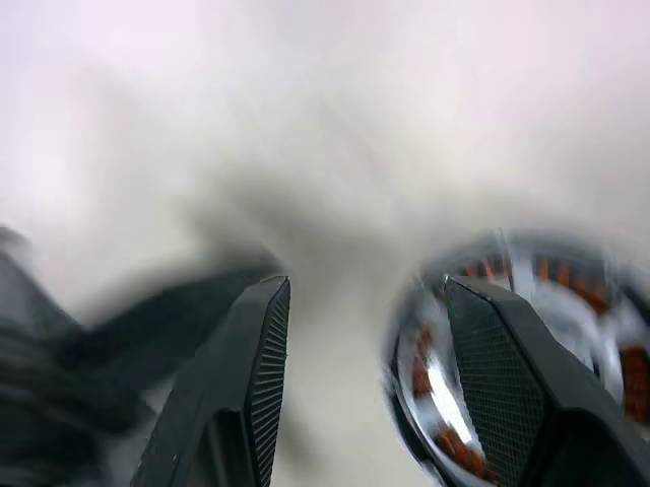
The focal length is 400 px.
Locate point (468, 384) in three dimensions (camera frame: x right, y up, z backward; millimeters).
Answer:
(33, -31, -88)

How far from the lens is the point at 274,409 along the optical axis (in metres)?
0.076

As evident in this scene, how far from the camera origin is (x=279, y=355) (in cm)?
8.0

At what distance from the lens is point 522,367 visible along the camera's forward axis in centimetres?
6.5

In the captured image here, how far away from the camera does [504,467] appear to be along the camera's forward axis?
7.0cm

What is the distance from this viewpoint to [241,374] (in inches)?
2.50

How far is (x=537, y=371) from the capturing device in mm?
62

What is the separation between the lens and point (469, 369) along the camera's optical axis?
8.7 cm

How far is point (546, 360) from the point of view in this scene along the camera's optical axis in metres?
0.063

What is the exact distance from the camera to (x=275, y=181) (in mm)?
203

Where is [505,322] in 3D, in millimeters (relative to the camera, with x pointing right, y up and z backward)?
(33, -14, -72)

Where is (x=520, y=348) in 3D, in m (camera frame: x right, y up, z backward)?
(0.033, -0.018, -0.066)
